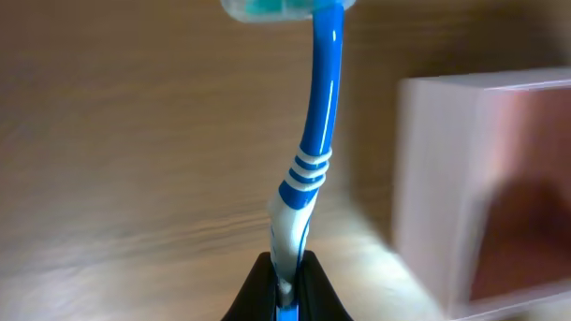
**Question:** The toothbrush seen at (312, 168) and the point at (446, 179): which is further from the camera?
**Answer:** the point at (446, 179)

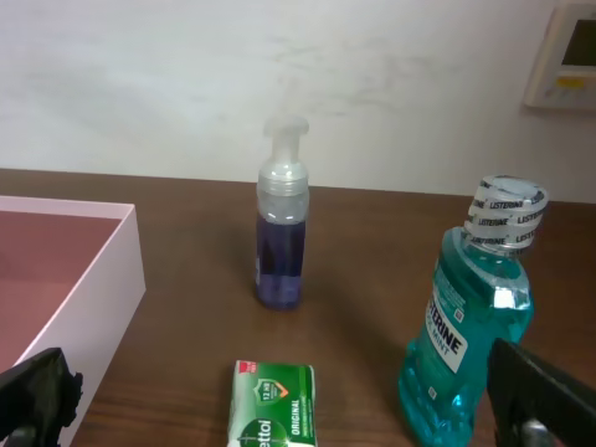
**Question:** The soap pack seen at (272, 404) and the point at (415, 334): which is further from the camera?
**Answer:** the point at (415, 334)

